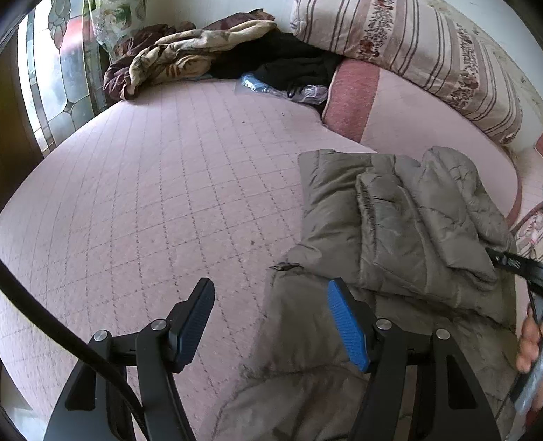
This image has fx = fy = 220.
> how far away is the surface at (x=214, y=153) from the camera in this shot
a. 17.1 centimeters b. 31.4 centimeters c. 9.3 centimeters
b.
> What is the distance between the camera and the surface at (x=259, y=373)?
a. 7.5 centimeters b. 11.7 centimeters
b.
> 2 centimeters — is the surface at (x=182, y=362) closer than that to the camera?
a. Yes b. No
b.
> Depth estimate for the surface at (x=375, y=347), please.
a. 6.1 centimeters b. 4.2 centimeters
a.
> Depth reading at the surface at (x=131, y=270)?
a. 17.8 centimeters b. 9.0 centimeters c. 4.6 centimeters
a.
> What is the depth value of the surface at (x=352, y=129)?
a. 47.1 centimeters b. 83.2 centimeters c. 259.8 centimeters d. 147.0 centimeters
a.
> If you measured straight from the surface at (x=352, y=129) to the surface at (x=259, y=373) with a ruler, what would you get?
a. 36.0 centimeters b. 52.4 centimeters
b.
